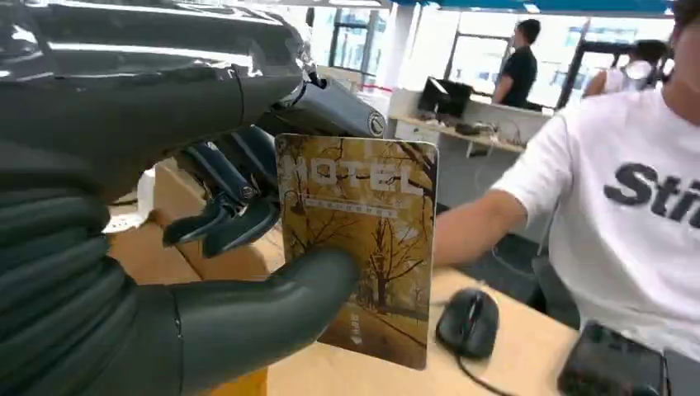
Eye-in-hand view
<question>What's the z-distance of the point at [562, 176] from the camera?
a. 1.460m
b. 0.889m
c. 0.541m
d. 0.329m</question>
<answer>c. 0.541m</answer>
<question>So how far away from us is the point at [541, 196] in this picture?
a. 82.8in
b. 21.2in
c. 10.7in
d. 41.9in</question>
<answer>b. 21.2in</answer>
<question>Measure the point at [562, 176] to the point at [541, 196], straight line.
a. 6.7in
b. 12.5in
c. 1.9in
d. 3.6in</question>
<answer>c. 1.9in</answer>
